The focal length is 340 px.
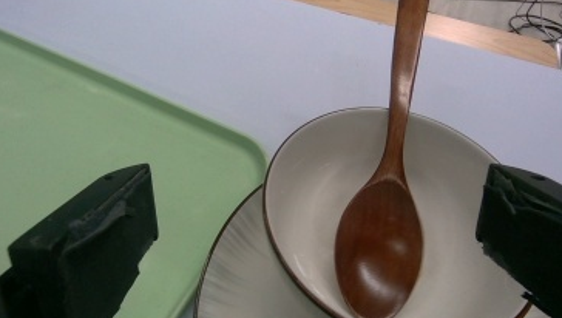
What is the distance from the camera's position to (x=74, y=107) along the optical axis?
0.273m

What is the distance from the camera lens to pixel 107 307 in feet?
0.229

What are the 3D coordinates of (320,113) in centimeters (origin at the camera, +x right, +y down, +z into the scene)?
(3.3, -3.8, 28.1)

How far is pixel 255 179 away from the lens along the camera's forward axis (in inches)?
9.13

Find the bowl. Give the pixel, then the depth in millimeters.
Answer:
(308,195), 186 millimeters

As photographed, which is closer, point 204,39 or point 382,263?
point 382,263

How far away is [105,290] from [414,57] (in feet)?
0.575

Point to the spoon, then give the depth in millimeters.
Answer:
[380, 249], 161 millimeters

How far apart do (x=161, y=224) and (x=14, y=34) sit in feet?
0.865

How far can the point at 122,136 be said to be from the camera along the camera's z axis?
25.5cm

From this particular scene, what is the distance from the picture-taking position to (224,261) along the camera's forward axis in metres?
0.173

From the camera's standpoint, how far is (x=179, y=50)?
0.331 meters

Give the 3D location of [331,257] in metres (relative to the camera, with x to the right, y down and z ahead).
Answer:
(0.027, 0.052, 0.179)

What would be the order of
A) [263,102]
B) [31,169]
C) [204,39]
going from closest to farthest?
1. [31,169]
2. [263,102]
3. [204,39]

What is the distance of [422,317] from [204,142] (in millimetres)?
179

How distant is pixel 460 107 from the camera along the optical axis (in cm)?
29.2

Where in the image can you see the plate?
(246, 295)

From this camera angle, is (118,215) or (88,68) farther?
(88,68)

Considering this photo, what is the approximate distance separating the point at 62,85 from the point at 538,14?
7.640 ft

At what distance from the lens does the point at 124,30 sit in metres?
0.352
